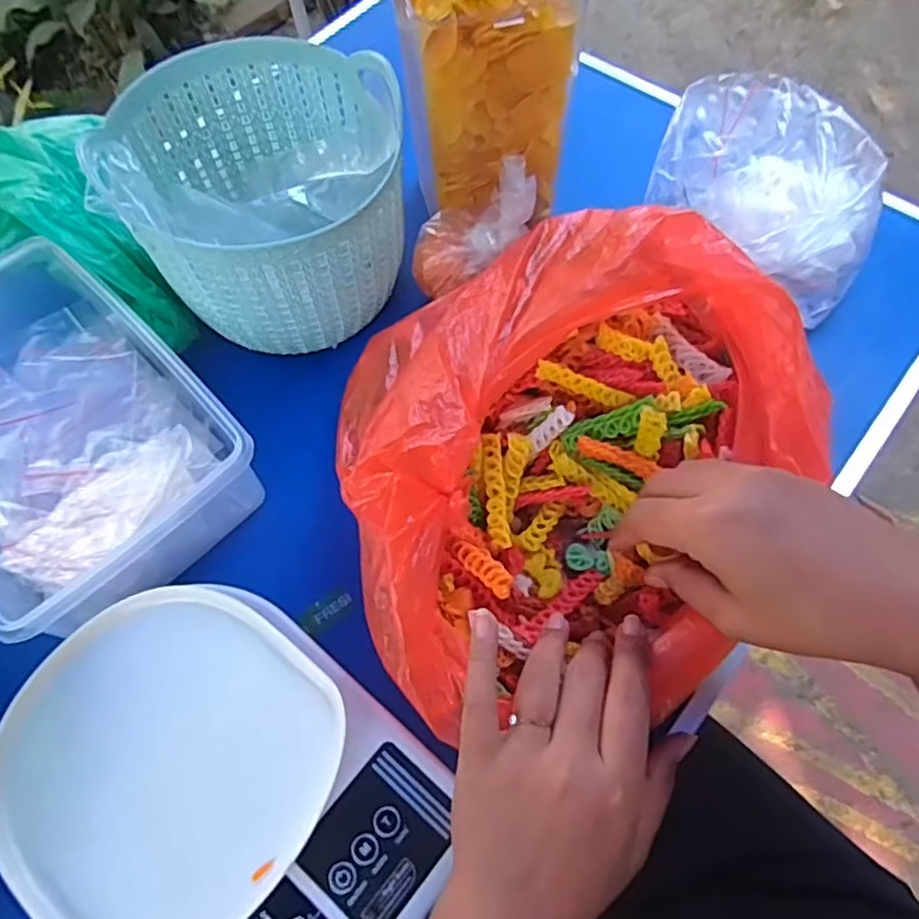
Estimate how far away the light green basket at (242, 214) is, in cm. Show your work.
Endpoints: (87, 195), (403, 195)
Real size: about 20.9 cm
Apparent size = 403 - 87 = 316 px
Focal length: about 640 px
Depth = focal length * real size / apparent size = 640 * 20.9 / 316 = 42.3 cm
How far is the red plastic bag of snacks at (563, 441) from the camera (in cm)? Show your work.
Endpoints: (654, 206), (654, 723)
Real size: about 29.2 cm
Apparent size = 723 - 206 = 517 px
Depth = focal length * real size / apparent size = 640 * 29.2 / 517 = 36.1 cm
